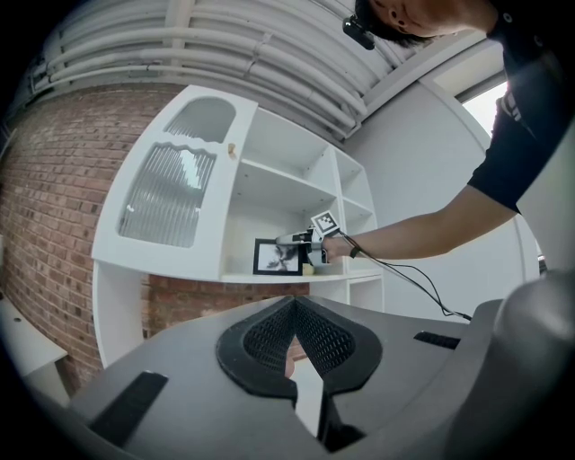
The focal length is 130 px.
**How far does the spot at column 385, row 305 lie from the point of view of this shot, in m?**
about 0.799 metres

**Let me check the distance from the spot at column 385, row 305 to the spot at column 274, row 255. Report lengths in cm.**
about 96.6 centimetres

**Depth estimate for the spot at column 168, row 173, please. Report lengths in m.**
about 0.244 metres

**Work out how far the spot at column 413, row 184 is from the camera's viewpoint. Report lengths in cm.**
about 75.2 centimetres

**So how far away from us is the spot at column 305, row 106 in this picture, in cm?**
about 93.9 centimetres

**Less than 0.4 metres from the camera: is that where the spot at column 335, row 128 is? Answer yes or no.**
no

